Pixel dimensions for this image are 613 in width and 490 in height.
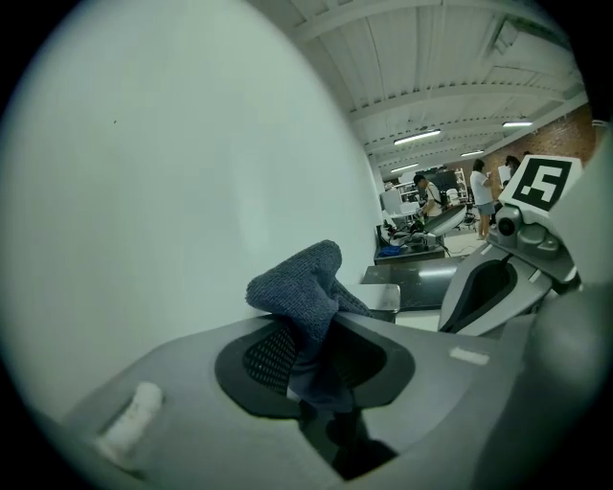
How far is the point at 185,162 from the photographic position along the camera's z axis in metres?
0.100

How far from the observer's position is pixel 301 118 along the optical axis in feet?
1.097

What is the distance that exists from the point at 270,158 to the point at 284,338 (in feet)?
0.787

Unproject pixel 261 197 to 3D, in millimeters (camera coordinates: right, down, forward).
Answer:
(-61, -61, 183)

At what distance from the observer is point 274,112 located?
0.763 ft

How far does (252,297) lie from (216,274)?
6.0 cm

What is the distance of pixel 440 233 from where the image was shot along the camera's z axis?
847mm

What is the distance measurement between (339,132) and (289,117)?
666 millimetres

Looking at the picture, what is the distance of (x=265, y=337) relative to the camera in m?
0.067

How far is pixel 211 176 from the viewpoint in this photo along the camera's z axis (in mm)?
124

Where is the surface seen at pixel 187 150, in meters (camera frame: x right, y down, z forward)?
(-0.117, -0.090, 0.101)

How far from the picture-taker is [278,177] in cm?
22.0

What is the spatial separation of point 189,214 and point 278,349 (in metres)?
0.127

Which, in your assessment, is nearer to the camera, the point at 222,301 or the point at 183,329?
the point at 183,329

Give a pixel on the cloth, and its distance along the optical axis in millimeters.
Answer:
[302, 283], 86 millimeters

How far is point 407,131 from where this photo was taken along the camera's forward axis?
8.268 feet

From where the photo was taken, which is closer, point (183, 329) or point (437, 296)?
point (183, 329)

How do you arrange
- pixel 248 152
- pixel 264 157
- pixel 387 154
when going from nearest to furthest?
pixel 248 152, pixel 264 157, pixel 387 154
